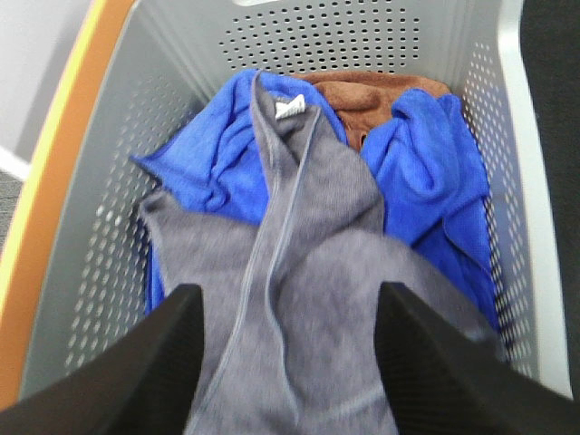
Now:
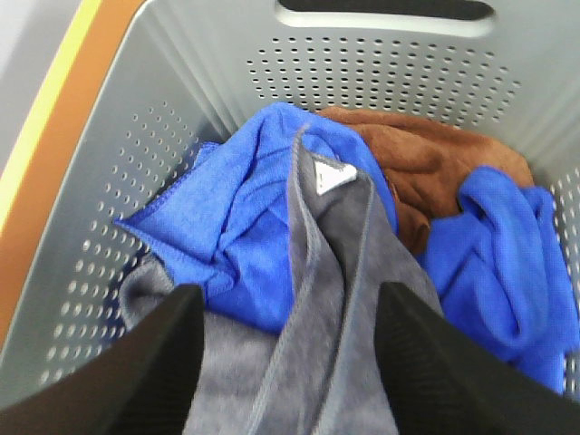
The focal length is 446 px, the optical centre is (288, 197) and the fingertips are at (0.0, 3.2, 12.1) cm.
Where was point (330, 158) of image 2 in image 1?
[287, 99]
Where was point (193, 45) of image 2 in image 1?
[176, 32]
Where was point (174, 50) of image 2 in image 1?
[163, 36]
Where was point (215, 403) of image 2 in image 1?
[217, 277]
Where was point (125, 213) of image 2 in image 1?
[138, 154]
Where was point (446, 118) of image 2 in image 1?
[381, 66]
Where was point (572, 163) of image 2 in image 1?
[467, 69]
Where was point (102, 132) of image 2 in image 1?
[115, 90]
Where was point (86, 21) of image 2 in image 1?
[96, 15]
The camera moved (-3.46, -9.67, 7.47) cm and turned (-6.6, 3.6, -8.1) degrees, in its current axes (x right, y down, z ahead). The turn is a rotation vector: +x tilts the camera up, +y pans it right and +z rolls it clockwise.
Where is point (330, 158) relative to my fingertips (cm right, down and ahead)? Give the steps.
Match in image 1: (287, 99)
Lens distortion: small
With the camera's turn undone = (287, 99) rotated by (6.6, -3.6, 8.1) degrees = (277, 42)
Parallax in y = 42 - 158 = -116 px
Pixels from centre = 42 - 197 = -155 px
Depth = (focal length * move down - pixels from centre * move ahead) / parallax = (446 * (-9.67) - (-155) * 7.47) / (-116) = (-4312.82 - (-1157.85)) / (-116) = -3154.97 / (-116) = 27.2 cm
Right of the camera = (x - centre x) * depth / focal length = (330 - 288) * 27.2 / 446 = 2.6 cm
Down from the camera = (y - centre y) * depth / focal length = (158 - 197) * 27.2 / 446 = -2.4 cm
Offset = (right, down, depth) - fingertips = (2.6, -2.4, 27.2) - (0.0, 3.2, 12.1) = (2.6, -5.6, 15.1) cm
If I closed now, would that point be between the fingertips? no
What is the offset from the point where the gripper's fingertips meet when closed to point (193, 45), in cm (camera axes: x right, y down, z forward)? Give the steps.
Match in image 1: (176, 32)
Lens distortion: small
With the camera's turn undone = (176, 32) rotated by (6.6, -3.6, 8.1) degrees = (169, -50)
Parallax in y = -50 - 45 = -95 px
Pixels from centre = -50 - 197 = -247 px
Depth = (focal length * move down - pixels from centre * move ahead) / parallax = (446 * (-9.67) - (-247) * 7.47) / (-95) = (-4312.82 - (-1845.09)) / (-95) = -2467.73 / (-95) = 26.0 cm
Right of the camera = (x - centre x) * depth / focal length = (193 - 288) * 26.0 / 446 = -5.5 cm
Down from the camera = (y - centre y) * depth / focal length = (45 - 197) * 26.0 / 446 = -8.9 cm
Offset = (right, down, depth) - fingertips = (-5.5, -8.9, 26.0) - (0.0, 3.2, 12.1) = (-5.5, -12.1, 13.9) cm
If I closed now, would that point be between the fingertips? no
